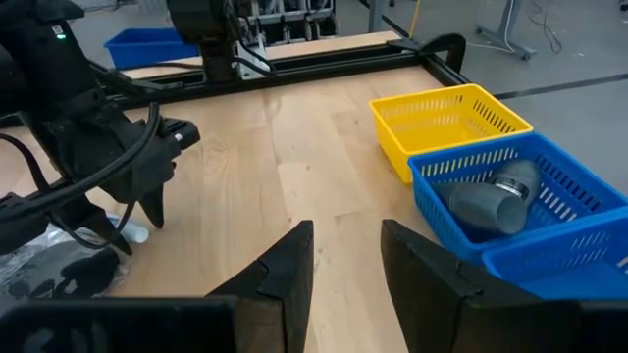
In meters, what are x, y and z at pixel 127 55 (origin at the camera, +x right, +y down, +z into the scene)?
(-1.146, -0.747, 1.906)

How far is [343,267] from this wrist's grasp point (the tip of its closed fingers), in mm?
198

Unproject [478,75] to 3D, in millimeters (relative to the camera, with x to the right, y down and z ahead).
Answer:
(1216, -774, 2355)

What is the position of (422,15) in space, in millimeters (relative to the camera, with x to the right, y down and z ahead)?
(1111, -1700, 3277)

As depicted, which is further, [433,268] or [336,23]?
[336,23]

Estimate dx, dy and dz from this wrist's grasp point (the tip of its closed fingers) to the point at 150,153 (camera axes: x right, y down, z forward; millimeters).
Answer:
(-138, -38, 135)

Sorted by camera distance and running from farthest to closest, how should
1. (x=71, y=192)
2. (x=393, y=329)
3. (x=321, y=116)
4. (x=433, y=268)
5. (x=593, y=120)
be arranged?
(x=593, y=120) → (x=321, y=116) → (x=393, y=329) → (x=71, y=192) → (x=433, y=268)

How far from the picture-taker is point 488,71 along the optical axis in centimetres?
238.5

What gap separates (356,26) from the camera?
2.95 m

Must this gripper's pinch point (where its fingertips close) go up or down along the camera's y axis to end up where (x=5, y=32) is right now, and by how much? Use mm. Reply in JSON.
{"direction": "up", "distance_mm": 109}

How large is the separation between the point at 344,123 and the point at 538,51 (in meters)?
2.94

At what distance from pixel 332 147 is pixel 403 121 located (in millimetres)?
101

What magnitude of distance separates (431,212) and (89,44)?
140.08 inches

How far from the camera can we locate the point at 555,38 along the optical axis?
2.75 metres

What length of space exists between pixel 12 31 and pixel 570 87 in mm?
2806

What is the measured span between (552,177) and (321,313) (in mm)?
265

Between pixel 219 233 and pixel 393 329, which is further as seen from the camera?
pixel 219 233

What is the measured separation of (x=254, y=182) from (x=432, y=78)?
1.207 feet

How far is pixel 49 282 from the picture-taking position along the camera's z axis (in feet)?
0.88

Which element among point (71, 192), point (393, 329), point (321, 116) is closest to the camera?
point (71, 192)

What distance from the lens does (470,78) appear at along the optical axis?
2312 mm

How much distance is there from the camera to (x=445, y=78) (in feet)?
1.73

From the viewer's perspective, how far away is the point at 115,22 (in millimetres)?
3254

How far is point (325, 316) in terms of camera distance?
0.866 ft

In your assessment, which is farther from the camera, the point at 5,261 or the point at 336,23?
the point at 336,23

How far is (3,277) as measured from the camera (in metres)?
0.27

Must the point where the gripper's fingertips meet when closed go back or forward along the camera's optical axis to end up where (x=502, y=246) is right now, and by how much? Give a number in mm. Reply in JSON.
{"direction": "forward", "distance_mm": 126}
